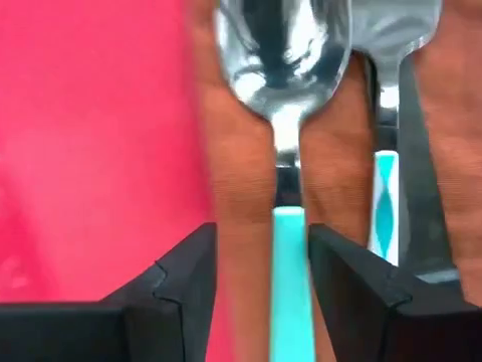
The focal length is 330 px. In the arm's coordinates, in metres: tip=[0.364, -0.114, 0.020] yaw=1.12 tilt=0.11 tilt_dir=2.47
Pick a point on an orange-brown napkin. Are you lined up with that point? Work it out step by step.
Orange-brown napkin: at (241, 172)
Spot straight below the gripper: (267, 237)
Error right in the picture ≈ -0.008 m
Error up in the picture ≈ 0.022 m
Picture right, in the arm's axes = (cos(yaw), sin(yaw)) = (cos(1.12), sin(1.12)) = (0.436, 0.900)
Picture up, in the arm's axes = (-sin(yaw), cos(yaw)) = (-0.900, 0.436)
Move = error right × picture right + error up × picture up = -0.008 × (0.436, 0.900) + 0.022 × (-0.900, 0.436) = (-0.023, 0.002) m
Target = tip + move = (0.364, -0.114) + (-0.023, 0.002) = (0.341, -0.112) m
Distance to move = √((-0.023)² + 0.002²) = 0.023 m
Lined up (within 0.02 m)? 0.023 ≥ 0.02, so no
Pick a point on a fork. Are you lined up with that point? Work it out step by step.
Fork: at (400, 24)
Spot straight below the gripper: (267, 237)
Error right in the picture ≈ 0.039 m
Error up in the picture ≈ 0.068 m
Picture right, in the arm's axes = (cos(yaw), sin(yaw)) = (cos(1.12), sin(1.12)) = (0.436, 0.900)
Picture up, in the arm's axes = (-sin(yaw), cos(yaw)) = (-0.900, 0.436)
Move = error right × picture right + error up × picture up = 0.039 × (0.436, 0.900) + 0.068 × (-0.900, 0.436) = (-0.044, 0.065) m
Target = tip + move = (0.364, -0.114) + (-0.044, 0.065) = (0.320, -0.049) m
Distance to move = √((-0.044)² + 0.065²) = 0.078 m
Lined up (within 0.02 m)? 0.078 ≥ 0.02, so no
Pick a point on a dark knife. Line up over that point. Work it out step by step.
Dark knife: at (421, 201)
Spot straight below the gripper: (267, 237)
Error right in the picture ≈ 0.052 m
Error up in the picture ≈ 0.013 m
Picture right, in the arm's axes = (cos(yaw), sin(yaw)) = (cos(1.12), sin(1.12)) = (0.436, 0.900)
Picture up, in the arm's axes = (-sin(yaw), cos(yaw)) = (-0.900, 0.436)
Move = error right × picture right + error up × picture up = 0.052 × (0.436, 0.900) + 0.013 × (-0.900, 0.436) = (0.011, 0.052) m
Target = tip + move = (0.364, -0.114) + (0.011, 0.052) = (0.375, -0.062) m
Distance to move = √(0.011² + 0.052²) = 0.053 m
Lined up before the move (within 0.02 m)? 0.053 ≥ 0.02, so no
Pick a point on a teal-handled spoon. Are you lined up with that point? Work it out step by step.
Teal-handled spoon: at (285, 60)
Spot straight below the gripper: (267, 237)
Error right in the picture ≈ 0.006 m
Error up in the picture ≈ 0.057 m
Picture right, in the arm's axes = (cos(yaw), sin(yaw)) = (cos(1.12), sin(1.12)) = (0.436, 0.900)
Picture up, in the arm's axes = (-sin(yaw), cos(yaw)) = (-0.900, 0.436)
Move = error right × picture right + error up × picture up = 0.006 × (0.436, 0.900) + 0.057 × (-0.900, 0.436) = (-0.049, 0.030) m
Target = tip + move = (0.364, -0.114) + (-0.049, 0.030) = (0.315, -0.084) m
Distance to move = √((-0.049)² + 0.030²) = 0.057 m
Lined up (within 0.02 m)? 0.057 ≥ 0.02, so no
